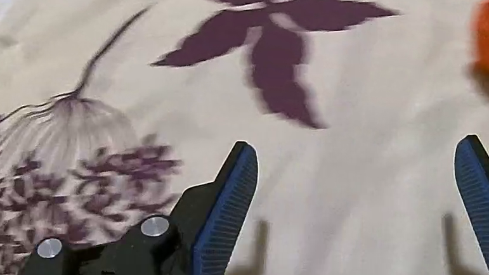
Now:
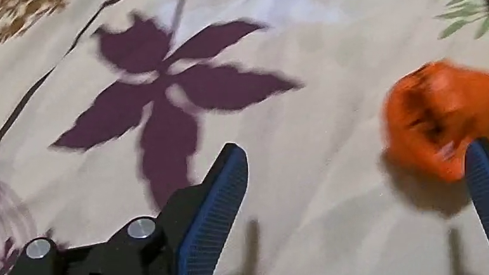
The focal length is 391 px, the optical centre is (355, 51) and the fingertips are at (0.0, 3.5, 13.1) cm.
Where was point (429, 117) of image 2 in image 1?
out of view
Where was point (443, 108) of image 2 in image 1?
out of view
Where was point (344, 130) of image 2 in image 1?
[433, 48]
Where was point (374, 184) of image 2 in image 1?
[462, 89]
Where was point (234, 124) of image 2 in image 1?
[338, 40]
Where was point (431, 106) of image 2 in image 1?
out of view
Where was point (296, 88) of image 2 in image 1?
[390, 15]
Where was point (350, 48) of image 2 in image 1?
out of view
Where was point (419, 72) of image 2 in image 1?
out of view
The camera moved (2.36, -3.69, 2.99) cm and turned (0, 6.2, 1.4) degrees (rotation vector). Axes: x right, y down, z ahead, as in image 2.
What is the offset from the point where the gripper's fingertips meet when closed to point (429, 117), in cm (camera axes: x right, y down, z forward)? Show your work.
Match in image 1: out of view, so can't triangulate
Depth ≈ 13.9 cm
Right of the camera = (x - centre x) · depth / focal length = (429 - 355) · 13.9 / 391 = 2.6 cm
Down from the camera = (y - centre y) · depth / focal length = (117 - 51) · 13.9 / 391 = 2.3 cm
Offset = (right, down, depth) - fingertips = (2.6, 2.3, 13.9) - (0.0, 3.5, 13.1) = (2.6, -1.2, 0.8) cm
Would closing now pinch that exact spot? maybe
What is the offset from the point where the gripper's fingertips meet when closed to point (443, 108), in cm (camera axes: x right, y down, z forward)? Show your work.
Match in image 1: out of view, so can't triangulate
Depth ≈ 13.6 cm
Right of the camera = (x - centre x) · depth / focal length = (443 - 355) · 13.6 / 391 = 3.1 cm
Down from the camera = (y - centre y) · depth / focal length = (108 - 51) · 13.6 / 391 = 2.0 cm
Offset = (right, down, depth) - fingertips = (3.1, 2.0, 13.6) - (0.0, 3.5, 13.1) = (3.1, -1.5, 0.5) cm
Would closing now pinch that exact spot? maybe
